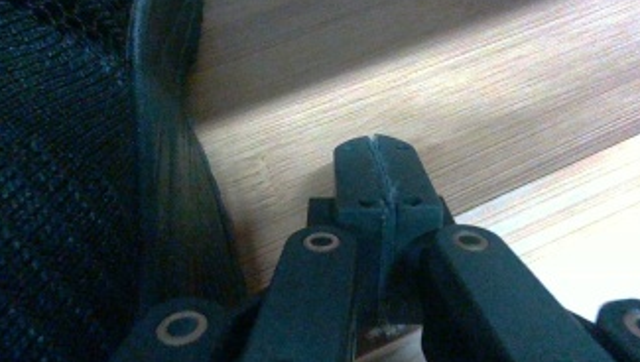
Q: Depth reading at the spot at 629,168? Give it in inches. Format: JSON
A: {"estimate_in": 4.2}
Q: Estimate how far the spot at 320,93 lies from the spot at 629,168 in the physical scene. Give it in inches. Format: JSON
A: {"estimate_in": 3.5}
Q: The spot at 310,154 or the spot at 522,248: which one is nearer the camera? Format: JSON
A: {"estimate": "spot at 522,248"}
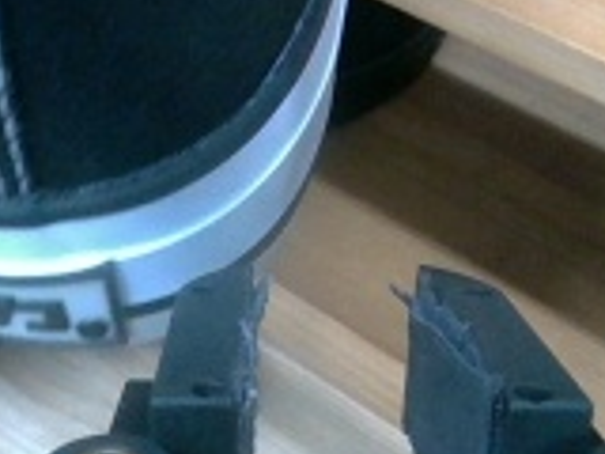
Q: Depth reading at the spot at 572,134? Give it in inches. Format: JSON
A: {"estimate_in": 15.7}
Q: Estimate how far the spot at 353,244 lies from the spot at 535,300 in the physical scene. Give it in inches. Format: JSON
A: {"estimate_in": 3.1}
